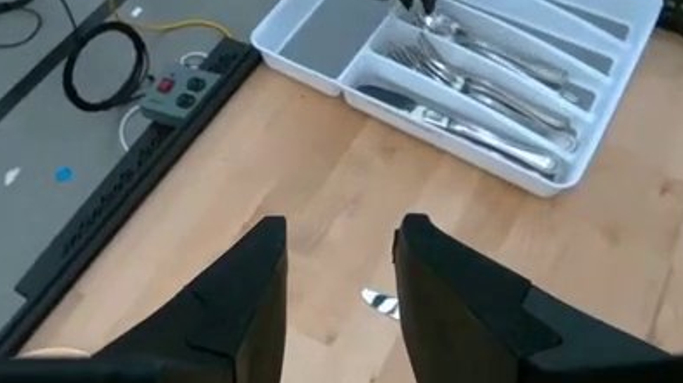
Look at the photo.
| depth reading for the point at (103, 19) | 194.0cm |
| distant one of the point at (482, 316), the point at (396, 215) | the point at (396, 215) |
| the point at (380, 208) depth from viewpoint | 59.5cm |
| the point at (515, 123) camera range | 60.5cm |
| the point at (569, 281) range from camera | 55.6cm |
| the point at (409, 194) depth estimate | 60.3cm |
